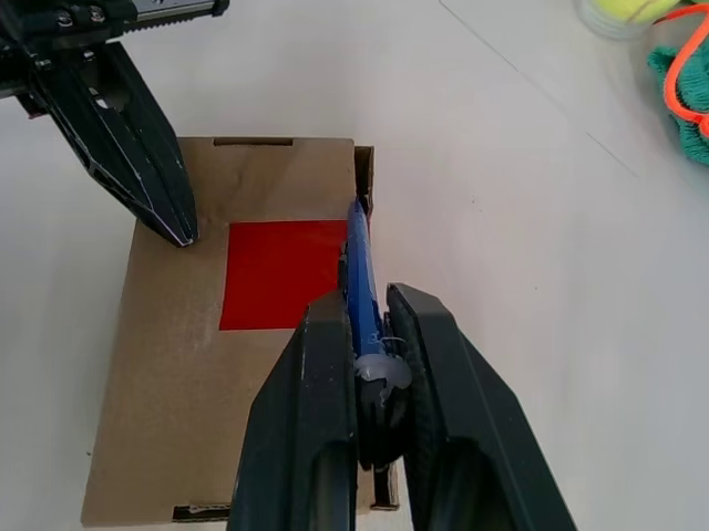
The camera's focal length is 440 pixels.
Input: More than 30 cm between the camera and the spot at (259, 347)?
Output: No.
Input: What's the range from the camera to the blue cutter seen at (360, 272) in cm? Round it. Just the number.
Output: 10
Input: From the camera's point of view, which is nearer: the spot at (140, 186) or the spot at (659, 120)?
Output: spot at (140, 186)
Input: what is distance of the spot at (52, 281) to the camera
Give it in cm. Round it. Just the number.
Output: 23
Input: What's the distance from my viewpoint to the spot at (239, 384) in cm? Round it. Just the number.
Output: 14
Input: Looking at this photo, what's the depth of the spot at (646, 48) in cm? Round it. Just the number.
Output: 33
Input: What's the 3D distance the spot at (239, 384) to the blue cutter seen at (360, 272) in cm? Round it. Just the number.
Output: 7
